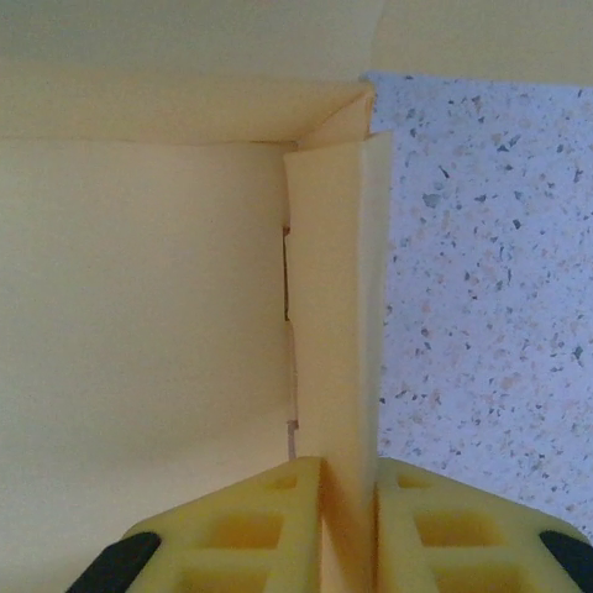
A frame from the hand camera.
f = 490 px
Specify the displacement of the fingertips to the paper box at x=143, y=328, resolved along the gripper's left-right, up-down and forward-back axes. Answer in mm.
Answer: The fingertips need to go 39 millimeters to the left, 26 millimeters up and 14 millimeters forward.
